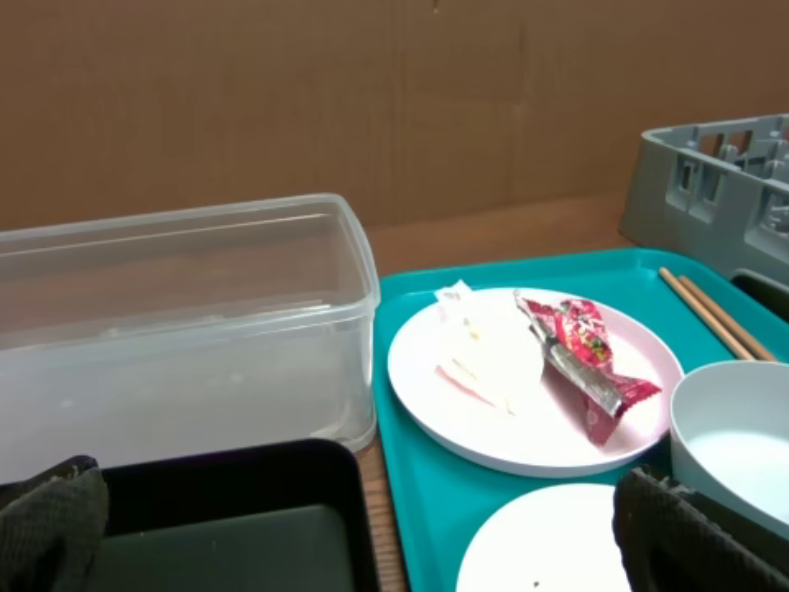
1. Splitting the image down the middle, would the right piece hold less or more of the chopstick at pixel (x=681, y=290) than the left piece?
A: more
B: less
A
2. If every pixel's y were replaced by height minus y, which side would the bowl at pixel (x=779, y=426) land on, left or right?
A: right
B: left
A
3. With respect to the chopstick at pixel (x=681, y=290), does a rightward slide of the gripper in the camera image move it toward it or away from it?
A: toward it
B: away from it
A
